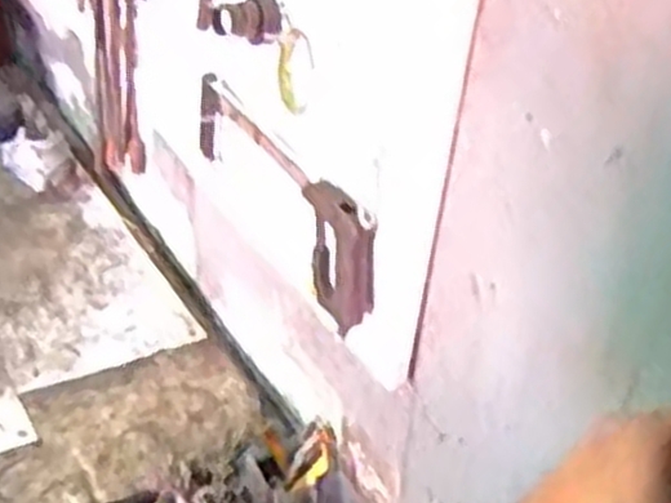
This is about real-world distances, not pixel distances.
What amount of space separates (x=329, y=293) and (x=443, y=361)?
6.13 inches

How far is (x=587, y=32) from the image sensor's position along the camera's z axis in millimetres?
806

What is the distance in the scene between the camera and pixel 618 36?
2.560 ft

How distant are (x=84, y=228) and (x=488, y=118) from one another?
105.9 centimetres

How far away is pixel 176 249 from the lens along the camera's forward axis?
1.726m

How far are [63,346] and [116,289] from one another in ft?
0.519

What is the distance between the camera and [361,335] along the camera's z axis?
1.162 metres

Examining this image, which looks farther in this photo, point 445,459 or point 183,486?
point 183,486

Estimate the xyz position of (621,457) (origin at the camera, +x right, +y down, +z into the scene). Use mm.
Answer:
(119, 85, 427)

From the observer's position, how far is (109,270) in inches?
67.44

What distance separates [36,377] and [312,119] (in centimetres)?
57.5

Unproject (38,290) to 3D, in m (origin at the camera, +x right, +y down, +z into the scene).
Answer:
(-0.461, 0.061, 1.605)

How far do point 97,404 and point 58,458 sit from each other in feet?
0.365

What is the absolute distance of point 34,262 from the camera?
171.1 centimetres

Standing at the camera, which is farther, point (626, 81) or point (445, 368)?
point (445, 368)

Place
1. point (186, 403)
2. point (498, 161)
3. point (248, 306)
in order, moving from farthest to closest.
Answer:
1. point (248, 306)
2. point (186, 403)
3. point (498, 161)

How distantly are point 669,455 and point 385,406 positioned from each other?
0.869m

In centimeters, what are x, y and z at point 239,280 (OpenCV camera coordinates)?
(-14.9, 4.5, 160.3)

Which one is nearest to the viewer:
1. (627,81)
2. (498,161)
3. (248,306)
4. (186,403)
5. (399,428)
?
(627,81)

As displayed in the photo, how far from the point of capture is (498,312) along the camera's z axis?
99.8cm

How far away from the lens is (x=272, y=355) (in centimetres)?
158.8

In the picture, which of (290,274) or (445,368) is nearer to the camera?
(445,368)

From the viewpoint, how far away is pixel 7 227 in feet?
5.912
